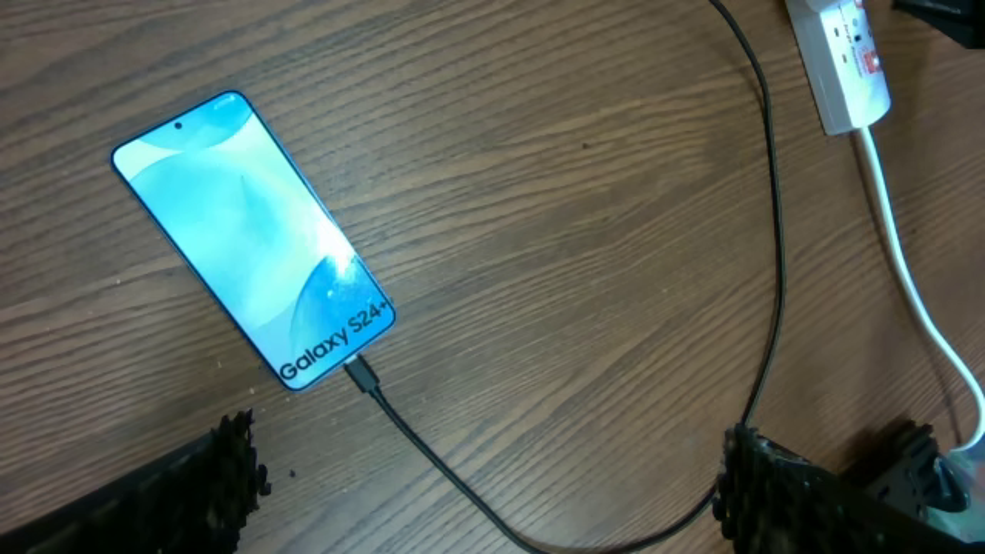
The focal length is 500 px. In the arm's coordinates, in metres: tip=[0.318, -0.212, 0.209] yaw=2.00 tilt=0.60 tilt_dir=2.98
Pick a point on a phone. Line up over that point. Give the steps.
Phone: at (207, 168)
Spot straight below the gripper: (362, 345)
Error right in the image ≈ -0.083 m
Error up in the image ≈ 0.096 m
Image right, in the arm's axes = (cos(yaw), sin(yaw)) = (cos(2.00), sin(2.00)) = (-0.416, 0.909)
Image up, in the arm's axes = (-sin(yaw), cos(yaw)) = (-0.909, -0.416)
Move = error right · image right + error up · image up = -0.083 · (-0.416, 0.909) + 0.096 · (-0.909, -0.416) = (-0.053, -0.115) m
Goal = tip + move = (0.318, -0.212) + (-0.053, -0.115) = (0.265, -0.327) m
Distance to move = √((-0.053)² + (-0.115)²) = 0.127 m
Lined up to begin with (within 0.02 m)? 0.127 ≥ 0.02, so no
